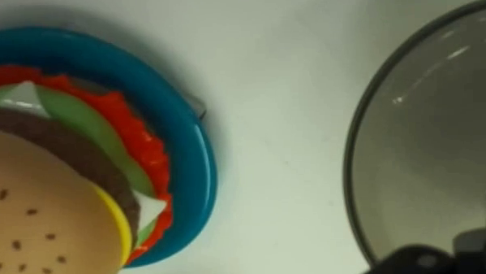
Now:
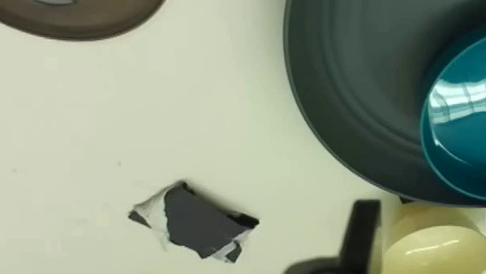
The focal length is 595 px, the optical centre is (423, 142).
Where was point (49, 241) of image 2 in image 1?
out of view
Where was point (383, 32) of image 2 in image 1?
out of view
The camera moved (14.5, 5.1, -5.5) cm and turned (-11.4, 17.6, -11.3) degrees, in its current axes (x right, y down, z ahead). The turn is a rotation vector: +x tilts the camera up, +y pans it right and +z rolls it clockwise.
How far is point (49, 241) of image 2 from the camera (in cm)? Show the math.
Match in image 1: out of view, so can't triangulate
Depth by eye ≈ 41.5 cm
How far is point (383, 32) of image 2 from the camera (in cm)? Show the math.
Match in image 1: out of view, so can't triangulate
Depth by eye ≈ 32.8 cm
